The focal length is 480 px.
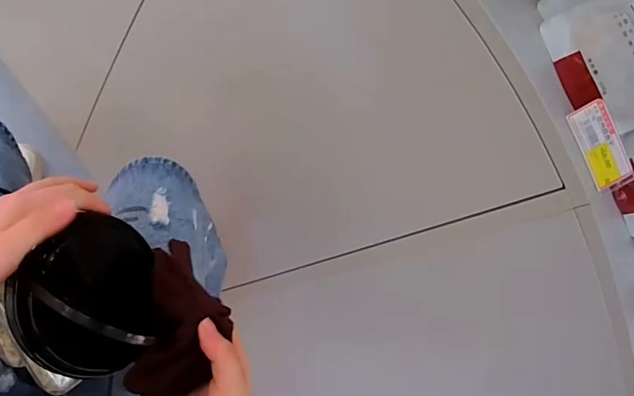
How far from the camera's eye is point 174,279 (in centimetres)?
30.8

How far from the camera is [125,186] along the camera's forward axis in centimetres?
48.6

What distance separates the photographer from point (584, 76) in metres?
0.39

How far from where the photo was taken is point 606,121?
14.28 inches

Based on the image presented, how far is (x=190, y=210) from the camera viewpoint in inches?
19.86

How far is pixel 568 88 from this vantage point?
0.40 m

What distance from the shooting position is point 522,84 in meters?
0.35

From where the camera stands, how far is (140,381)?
28.5cm

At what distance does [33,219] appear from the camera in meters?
0.23
